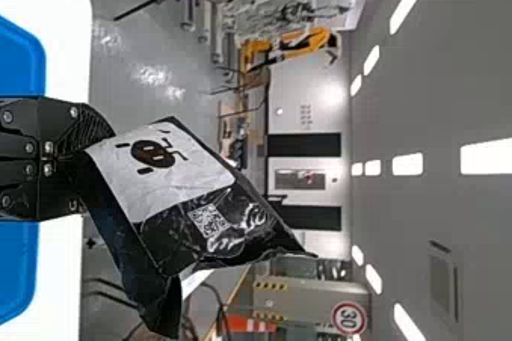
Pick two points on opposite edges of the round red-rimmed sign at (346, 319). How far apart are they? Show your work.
Real size ≈ 45.0 cm
Endpoints: (331, 319), (366, 319)
Size in pixels = 366 - 331 = 35 px
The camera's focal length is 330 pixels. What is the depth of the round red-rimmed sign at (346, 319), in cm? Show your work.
Distance from the camera = focal length × real size / size in pixels = 330 × 45.0 / 35 = 424.3 cm
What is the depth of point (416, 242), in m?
4.341
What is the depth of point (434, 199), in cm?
378.5
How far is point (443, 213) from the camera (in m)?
3.552
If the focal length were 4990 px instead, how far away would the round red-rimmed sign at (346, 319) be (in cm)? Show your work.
Distance from the camera = focal length × real size / size in pixels = 4990 × 45.0 / 35 = 6415.7 cm
